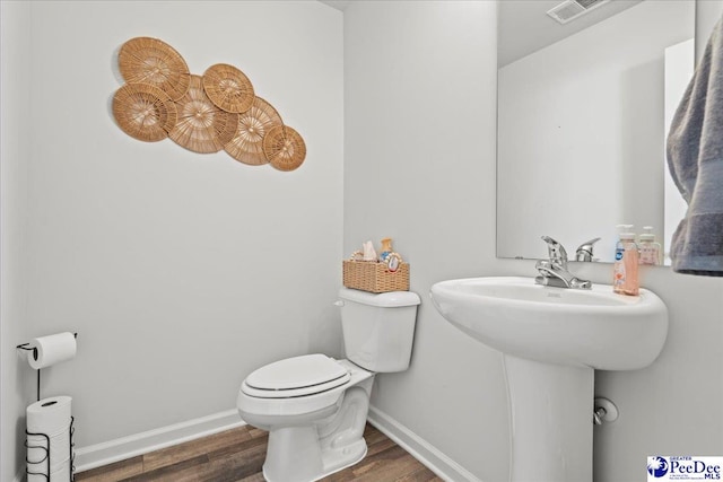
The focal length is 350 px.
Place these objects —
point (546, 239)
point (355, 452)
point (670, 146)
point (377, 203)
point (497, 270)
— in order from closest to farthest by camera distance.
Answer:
1. point (670, 146)
2. point (546, 239)
3. point (497, 270)
4. point (355, 452)
5. point (377, 203)

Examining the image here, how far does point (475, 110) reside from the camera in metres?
1.42

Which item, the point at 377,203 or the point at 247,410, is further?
the point at 377,203

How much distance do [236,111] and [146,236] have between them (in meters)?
0.78

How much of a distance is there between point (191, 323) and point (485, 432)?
4.69 ft

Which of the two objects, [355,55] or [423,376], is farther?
[355,55]

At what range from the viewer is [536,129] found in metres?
1.24

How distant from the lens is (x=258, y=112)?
6.36 ft

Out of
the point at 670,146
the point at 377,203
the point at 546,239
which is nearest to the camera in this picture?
the point at 670,146

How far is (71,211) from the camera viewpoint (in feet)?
4.92

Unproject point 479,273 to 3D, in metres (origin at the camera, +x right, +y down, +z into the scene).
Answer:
(0.47, 0.13, 1.39)

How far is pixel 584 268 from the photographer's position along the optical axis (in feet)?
3.58

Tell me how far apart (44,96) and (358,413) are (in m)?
1.96

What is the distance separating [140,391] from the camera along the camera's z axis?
5.39ft

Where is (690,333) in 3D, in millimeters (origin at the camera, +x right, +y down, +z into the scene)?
(814, 229, 869)

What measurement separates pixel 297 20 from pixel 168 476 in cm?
241

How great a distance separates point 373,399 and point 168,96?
6.20 feet

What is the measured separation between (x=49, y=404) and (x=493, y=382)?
67.1 inches

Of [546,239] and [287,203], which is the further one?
[287,203]

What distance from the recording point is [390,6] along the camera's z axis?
1.85m

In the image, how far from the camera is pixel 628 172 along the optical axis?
39.8 inches

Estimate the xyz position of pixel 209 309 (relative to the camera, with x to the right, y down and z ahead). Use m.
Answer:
(-0.78, 0.35, 1.81)

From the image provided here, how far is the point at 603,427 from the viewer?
3.40 feet
